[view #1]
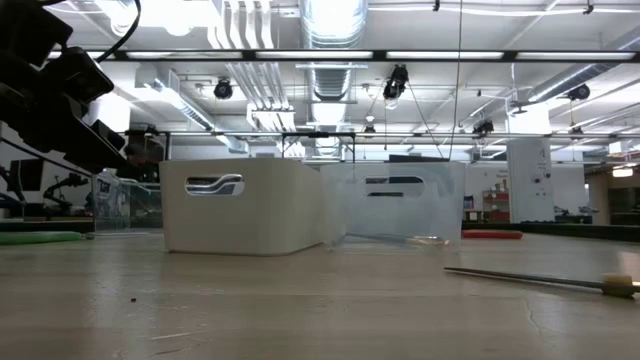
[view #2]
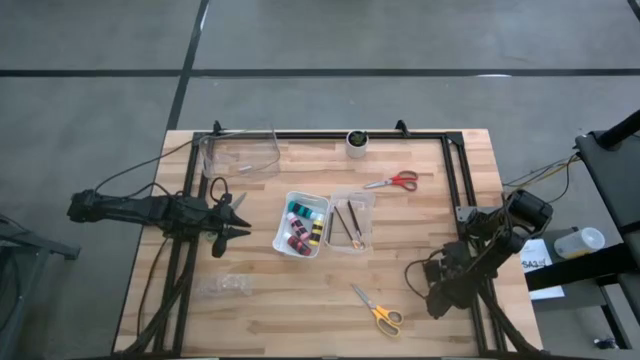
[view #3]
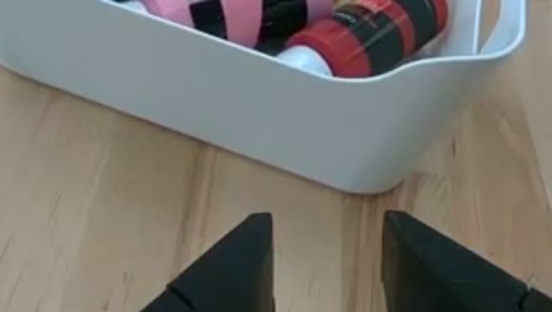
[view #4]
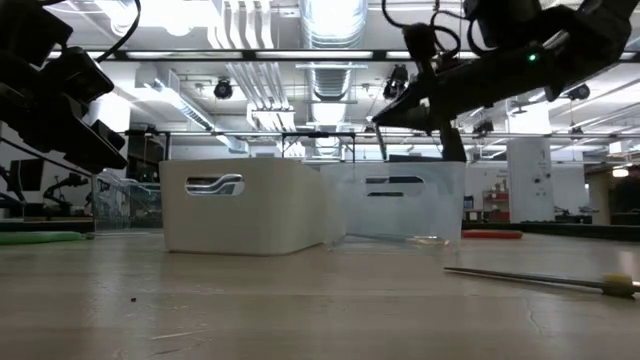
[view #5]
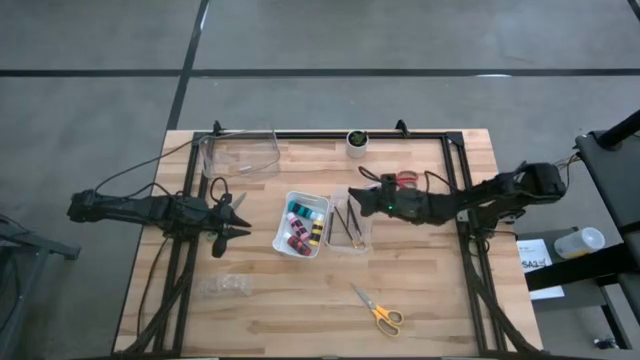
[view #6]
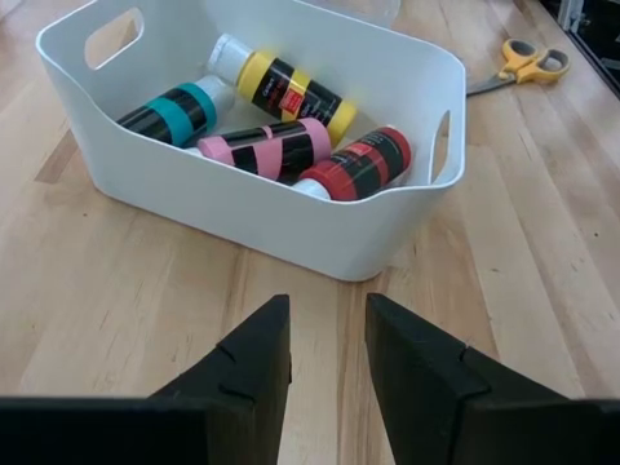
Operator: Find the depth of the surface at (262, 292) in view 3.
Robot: 0.080 metres
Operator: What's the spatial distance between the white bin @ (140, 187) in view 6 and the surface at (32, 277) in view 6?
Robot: 0.065 metres
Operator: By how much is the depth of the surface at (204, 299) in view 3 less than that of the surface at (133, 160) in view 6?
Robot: 0.123 metres
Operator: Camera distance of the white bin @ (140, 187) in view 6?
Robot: 0.211 metres
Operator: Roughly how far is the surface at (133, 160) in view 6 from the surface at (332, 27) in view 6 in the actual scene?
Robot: 0.148 metres
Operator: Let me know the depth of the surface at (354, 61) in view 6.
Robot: 0.267 metres
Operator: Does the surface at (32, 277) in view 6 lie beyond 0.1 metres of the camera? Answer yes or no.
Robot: Yes
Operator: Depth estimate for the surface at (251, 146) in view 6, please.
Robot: 0.224 metres
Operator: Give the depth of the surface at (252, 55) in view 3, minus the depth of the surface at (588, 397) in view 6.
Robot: -0.034 metres
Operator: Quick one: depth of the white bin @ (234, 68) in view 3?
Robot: 0.186 metres
